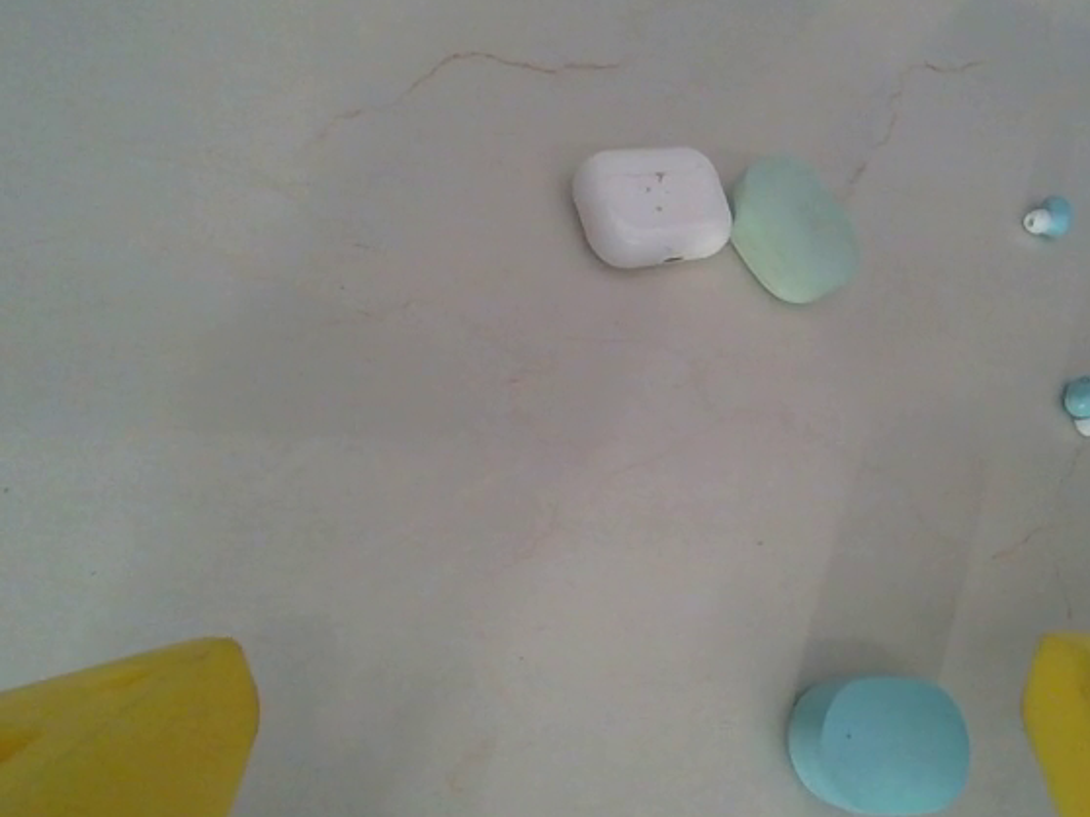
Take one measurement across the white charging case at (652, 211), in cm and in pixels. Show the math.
Real size ≈ 4.3 cm
Edges: (644, 149), (660, 263)
Apparent size = √((660 − 644)² + (263 − 149)²) = 115 px
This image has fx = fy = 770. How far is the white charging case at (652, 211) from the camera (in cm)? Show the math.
Distance from the camera = focal length × real size ÷ apparent size = 770 × 4.3 ÷ 115 = 28.8 cm
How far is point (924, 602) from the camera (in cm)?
29.2
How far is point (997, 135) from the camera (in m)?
0.41
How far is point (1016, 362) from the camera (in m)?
0.36
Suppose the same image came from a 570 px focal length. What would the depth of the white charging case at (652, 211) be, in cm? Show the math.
Distance from the camera = focal length × real size ÷ apparent size = 570 × 4.3 ÷ 115 = 21.3 cm
